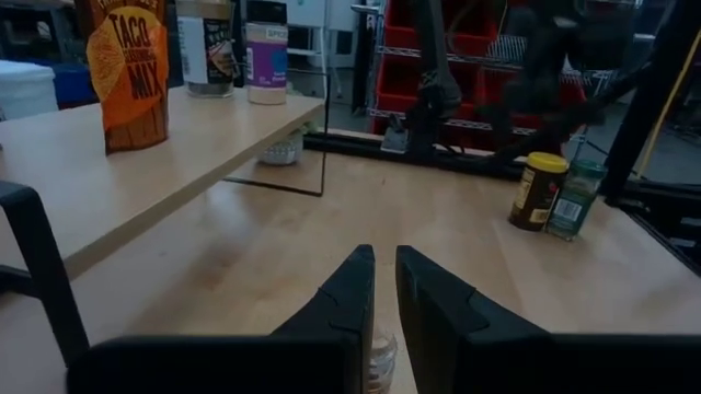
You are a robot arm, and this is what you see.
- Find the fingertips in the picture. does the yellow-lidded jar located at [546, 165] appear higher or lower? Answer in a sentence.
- The yellow-lidded jar located at [546, 165] is higher in the picture.
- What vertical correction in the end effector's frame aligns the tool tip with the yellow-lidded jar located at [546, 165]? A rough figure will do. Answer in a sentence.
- Move the gripper 60 mm down.
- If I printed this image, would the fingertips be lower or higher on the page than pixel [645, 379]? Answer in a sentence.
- The fingertips are higher in the image.
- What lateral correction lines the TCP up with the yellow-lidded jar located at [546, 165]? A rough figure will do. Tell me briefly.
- Should be 243 mm right.
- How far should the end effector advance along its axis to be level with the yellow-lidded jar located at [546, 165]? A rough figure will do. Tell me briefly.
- 356 mm from the fingertips.
